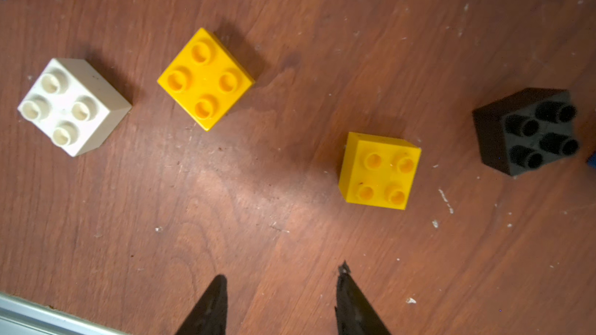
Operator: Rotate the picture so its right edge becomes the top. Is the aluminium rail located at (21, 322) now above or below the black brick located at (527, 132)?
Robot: below
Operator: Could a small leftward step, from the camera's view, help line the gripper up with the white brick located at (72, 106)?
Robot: yes
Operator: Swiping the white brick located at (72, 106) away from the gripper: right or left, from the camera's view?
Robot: left
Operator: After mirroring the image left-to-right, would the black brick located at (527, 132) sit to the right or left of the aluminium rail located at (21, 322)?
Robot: left
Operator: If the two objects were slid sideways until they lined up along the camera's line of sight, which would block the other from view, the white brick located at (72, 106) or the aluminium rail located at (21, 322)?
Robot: the white brick
